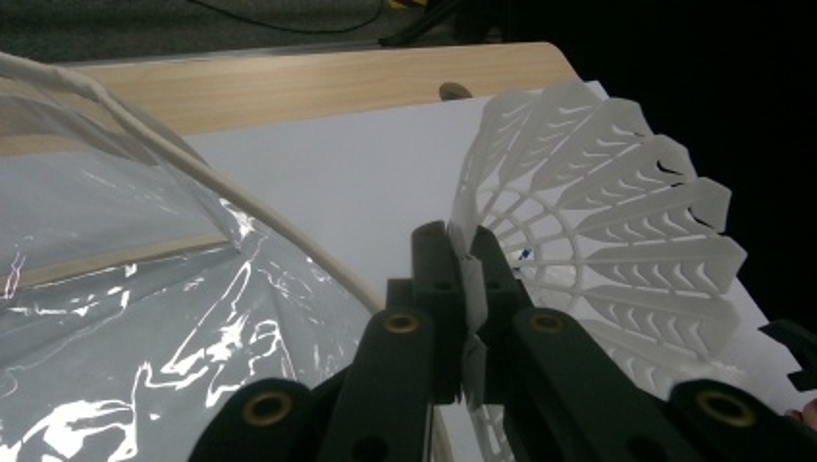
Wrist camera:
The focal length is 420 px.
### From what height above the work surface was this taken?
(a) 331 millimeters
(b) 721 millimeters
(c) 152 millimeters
(a) 331 millimeters

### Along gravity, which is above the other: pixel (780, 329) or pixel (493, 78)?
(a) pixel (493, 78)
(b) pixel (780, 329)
(b) pixel (780, 329)

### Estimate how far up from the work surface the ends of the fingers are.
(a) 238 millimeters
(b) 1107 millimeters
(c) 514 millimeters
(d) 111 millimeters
(a) 238 millimeters

